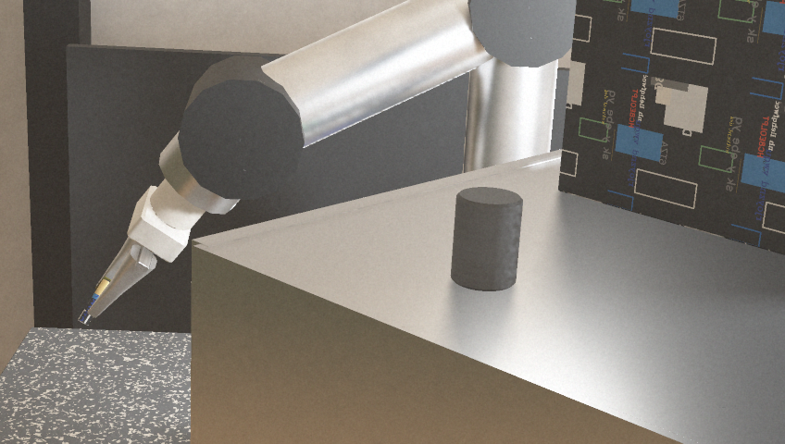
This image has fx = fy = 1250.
What's the span of the cylinder at pixel (x=486, y=239) along its longest direction?
about 4.0 cm

Looking at the cylinder at pixel (x=486, y=239), how wide is it?
about 2.5 cm

At what distance from the camera does the cylinder at pixel (x=486, y=239) appear?
about 47.4 cm

